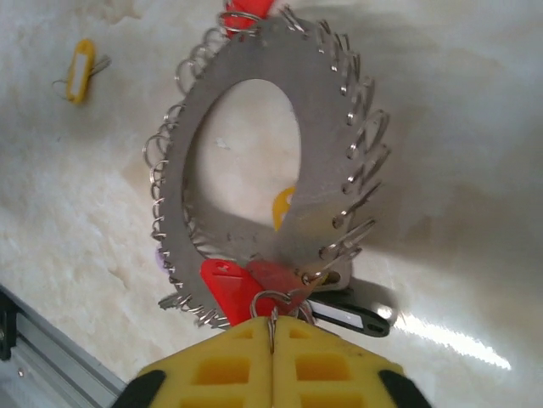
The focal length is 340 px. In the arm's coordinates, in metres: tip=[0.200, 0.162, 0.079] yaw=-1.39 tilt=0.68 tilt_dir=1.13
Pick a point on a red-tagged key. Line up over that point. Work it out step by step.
Red-tagged key: pixel (232, 286)
Going straight down, the gripper lands at: (355, 275)
Gap right in the picture ≈ -0.027 m
Gap up in the picture ≈ 0.005 m, ignoring height (the point only appears below the landing spot because of the viewpoint)
Picture right, in the arm's axes = (cos(yaw), sin(yaw)) = (cos(-1.39), sin(-1.39)) = (0.180, -0.984)
Picture up, in the arm's axes = (-sin(yaw), cos(yaw)) = (0.984, 0.180)
Move = gap right × picture right + gap up × picture up = -0.027 × (0.180, -0.984) + 0.005 × (0.984, 0.180) = (0.000, 0.027) m
Goal = tip + move = (0.200, 0.162) + (0.000, 0.027) = (0.200, 0.189) m
Distance to move = √(0.000² + 0.027²) = 0.027 m
Already lined up (within 0.02 m)? 0.027 ≥ 0.02, so no
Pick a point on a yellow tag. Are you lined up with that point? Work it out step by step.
Yellow tag: pixel (83, 53)
Going straight down, the gripper lands at: (355, 275)
Gap right in the picture ≈ -0.205 m
Gap up in the picture ≈ 0.138 m
Picture right, in the arm's axes = (cos(yaw), sin(yaw)) = (cos(-1.39), sin(-1.39)) = (0.180, -0.984)
Picture up, in the arm's axes = (-sin(yaw), cos(yaw)) = (0.984, 0.180)
Move = gap right × picture right + gap up × picture up = -0.205 × (0.180, -0.984) + 0.138 × (0.984, 0.180) = (0.099, 0.227) m
Goal = tip + move = (0.200, 0.162) + (0.099, 0.227) = (0.299, 0.389) m
Distance to move = √(0.099² + 0.227²) = 0.248 m
Lined up (within 0.02 m)? 0.248 ≥ 0.02, so no
